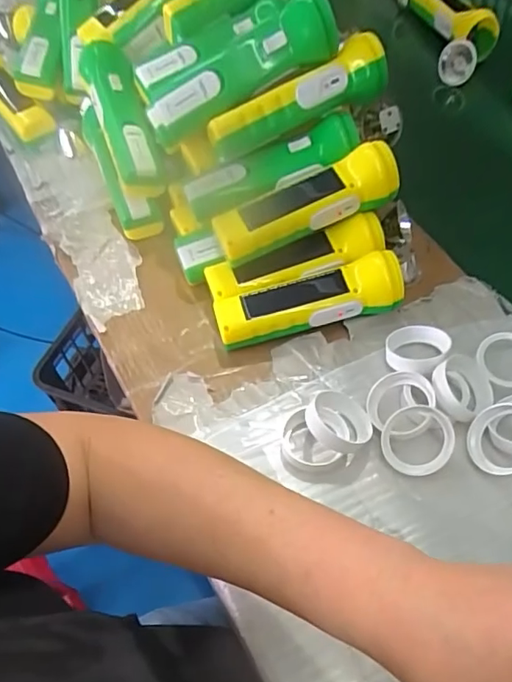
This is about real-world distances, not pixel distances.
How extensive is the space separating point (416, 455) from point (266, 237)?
0.224 m

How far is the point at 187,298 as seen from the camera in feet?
1.735

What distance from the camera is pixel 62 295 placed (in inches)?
68.47

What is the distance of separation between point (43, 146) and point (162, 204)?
0.214 meters

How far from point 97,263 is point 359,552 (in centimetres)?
43.6

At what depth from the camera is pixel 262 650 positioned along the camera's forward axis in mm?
312

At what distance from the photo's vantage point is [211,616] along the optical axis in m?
0.475

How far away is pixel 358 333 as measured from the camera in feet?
1.588

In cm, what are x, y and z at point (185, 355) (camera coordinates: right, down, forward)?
(-6.1, 2.2, 47.9)

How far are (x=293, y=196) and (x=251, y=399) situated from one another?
0.197m

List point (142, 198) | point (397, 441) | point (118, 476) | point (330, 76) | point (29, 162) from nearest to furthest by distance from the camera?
point (118, 476)
point (397, 441)
point (330, 76)
point (142, 198)
point (29, 162)

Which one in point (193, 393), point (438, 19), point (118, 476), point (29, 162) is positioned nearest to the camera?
point (118, 476)

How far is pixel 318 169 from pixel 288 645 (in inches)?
15.81

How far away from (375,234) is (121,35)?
1.141ft

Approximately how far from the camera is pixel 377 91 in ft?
1.771

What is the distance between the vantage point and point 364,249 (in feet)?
1.618

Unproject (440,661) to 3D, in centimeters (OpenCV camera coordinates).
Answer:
(7.0, 12.2, 17.1)

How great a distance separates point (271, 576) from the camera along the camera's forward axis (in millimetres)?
227

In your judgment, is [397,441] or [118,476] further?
[397,441]

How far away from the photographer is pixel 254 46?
0.524 metres

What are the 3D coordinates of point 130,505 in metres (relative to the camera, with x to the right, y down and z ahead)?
(-0.065, 0.089, 0.263)

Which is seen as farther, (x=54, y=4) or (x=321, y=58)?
(x=54, y=4)

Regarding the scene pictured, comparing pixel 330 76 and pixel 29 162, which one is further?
pixel 29 162
